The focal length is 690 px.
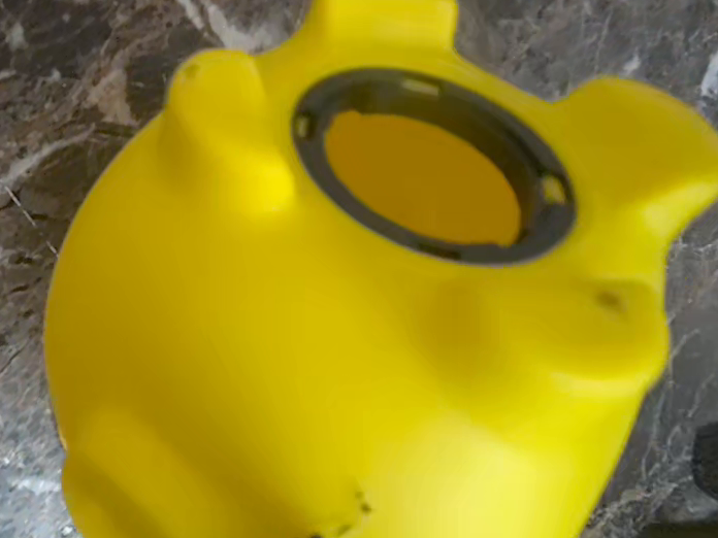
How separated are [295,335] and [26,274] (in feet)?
0.301

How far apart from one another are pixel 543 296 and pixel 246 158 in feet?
0.145

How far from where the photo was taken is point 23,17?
0.157 meters

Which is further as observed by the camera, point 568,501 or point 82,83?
point 82,83

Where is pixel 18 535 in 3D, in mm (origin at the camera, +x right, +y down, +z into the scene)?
(-85, 66, 166)

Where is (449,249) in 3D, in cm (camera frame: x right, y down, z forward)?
(1.2, -0.3, 11.4)

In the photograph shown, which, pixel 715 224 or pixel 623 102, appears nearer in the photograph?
pixel 623 102

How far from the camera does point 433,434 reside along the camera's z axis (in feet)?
0.352

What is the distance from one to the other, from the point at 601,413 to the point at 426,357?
0.075 ft

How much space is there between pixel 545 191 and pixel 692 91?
8.18 inches

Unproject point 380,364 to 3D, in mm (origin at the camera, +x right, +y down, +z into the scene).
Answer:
(2, 12, 108)

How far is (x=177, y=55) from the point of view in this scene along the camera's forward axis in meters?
0.185

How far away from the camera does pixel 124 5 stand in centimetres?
17.4

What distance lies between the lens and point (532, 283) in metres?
0.113

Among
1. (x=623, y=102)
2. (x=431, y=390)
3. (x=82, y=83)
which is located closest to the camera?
(x=431, y=390)

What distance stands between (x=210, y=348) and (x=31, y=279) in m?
0.083

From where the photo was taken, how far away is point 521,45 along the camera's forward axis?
10.22 inches

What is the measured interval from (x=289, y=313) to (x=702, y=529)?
0.093 meters

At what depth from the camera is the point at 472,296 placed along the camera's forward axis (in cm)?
10.9

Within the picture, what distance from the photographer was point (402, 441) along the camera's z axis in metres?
0.106

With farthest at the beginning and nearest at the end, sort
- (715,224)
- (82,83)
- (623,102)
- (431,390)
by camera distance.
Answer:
1. (715,224)
2. (82,83)
3. (623,102)
4. (431,390)

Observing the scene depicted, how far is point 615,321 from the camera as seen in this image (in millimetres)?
112

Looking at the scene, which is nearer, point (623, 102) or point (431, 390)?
point (431, 390)
